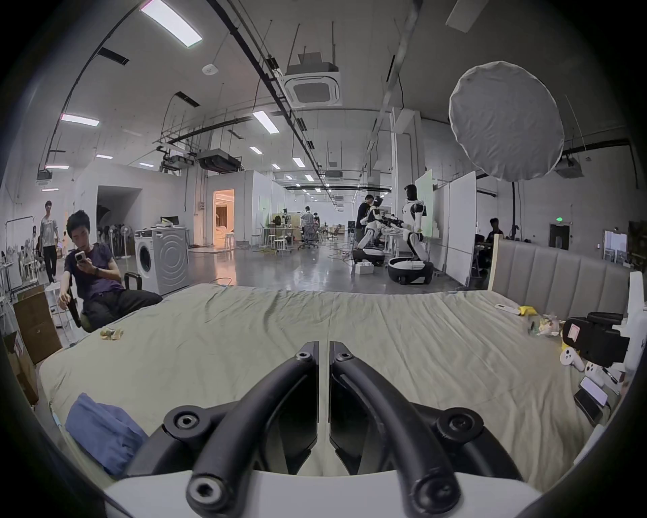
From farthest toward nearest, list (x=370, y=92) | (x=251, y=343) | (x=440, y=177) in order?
(x=440, y=177)
(x=370, y=92)
(x=251, y=343)

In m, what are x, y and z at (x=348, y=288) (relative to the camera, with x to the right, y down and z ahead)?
(0.351, 0.409, 2.751)

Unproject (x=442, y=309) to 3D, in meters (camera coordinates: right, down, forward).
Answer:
(0.562, 0.236, 0.783)

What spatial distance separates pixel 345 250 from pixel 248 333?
5.27 m

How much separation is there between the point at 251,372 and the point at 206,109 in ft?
20.04

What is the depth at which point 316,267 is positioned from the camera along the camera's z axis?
3.96 meters

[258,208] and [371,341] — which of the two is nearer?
[371,341]

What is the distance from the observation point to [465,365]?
397 mm

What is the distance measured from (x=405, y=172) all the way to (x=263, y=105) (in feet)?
14.74

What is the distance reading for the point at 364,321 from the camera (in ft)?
2.32

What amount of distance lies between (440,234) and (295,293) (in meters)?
3.55

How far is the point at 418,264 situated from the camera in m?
2.69

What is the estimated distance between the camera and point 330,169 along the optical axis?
7.40 meters

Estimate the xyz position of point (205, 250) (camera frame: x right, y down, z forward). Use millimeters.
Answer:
(-4001, -336, 5709)

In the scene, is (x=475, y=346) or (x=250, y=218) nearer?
(x=475, y=346)

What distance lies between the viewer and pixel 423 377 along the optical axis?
387mm

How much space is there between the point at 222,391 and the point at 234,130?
24.999 ft

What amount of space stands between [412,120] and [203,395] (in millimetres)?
7476

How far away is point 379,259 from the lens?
390.0cm

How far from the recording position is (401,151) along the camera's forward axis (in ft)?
16.88

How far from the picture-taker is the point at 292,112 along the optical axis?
4.01 meters

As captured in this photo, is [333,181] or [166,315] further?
[333,181]

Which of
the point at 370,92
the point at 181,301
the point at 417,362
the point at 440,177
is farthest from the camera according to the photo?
the point at 440,177
